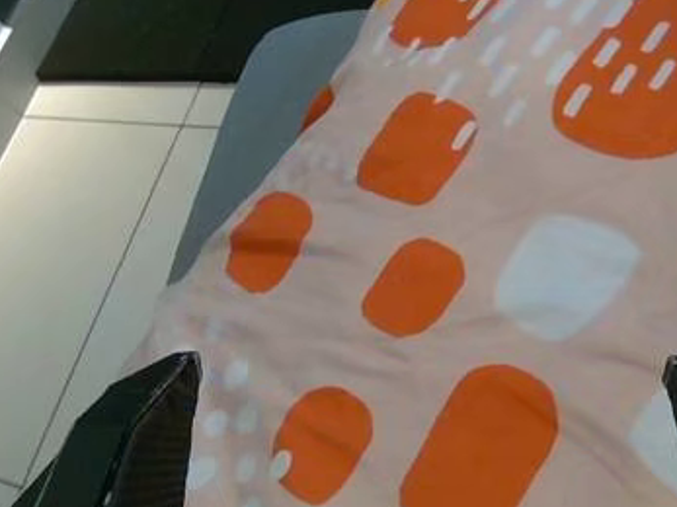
Is the pillow at [564, 268] nearer to the camera than pixel [299, 217], or the other way round?
Answer: pillow at [564, 268]
Estimate how far pixel [502, 375] lies from the pillow at [564, 268] in the physical scene. Use mm.
Answer: 52
I'd like the distance from the camera to pixel [305, 182]. Use mm.
Answer: 414
how far away is pixel [65, 459] from the camera in this shot
Use mm.
Answer: 84
Could you estimate how far pixel [502, 375] is from the camera in mm?
Answer: 314
Work out how far pixel [590, 160] is from the camera's viewpoint. Use mm.
Answer: 339
From the camera, how far is pixel [430, 342] in mm?
Answer: 331
Estimate the distance from the camera to pixel [410, 320]. Use mm.
Answer: 339
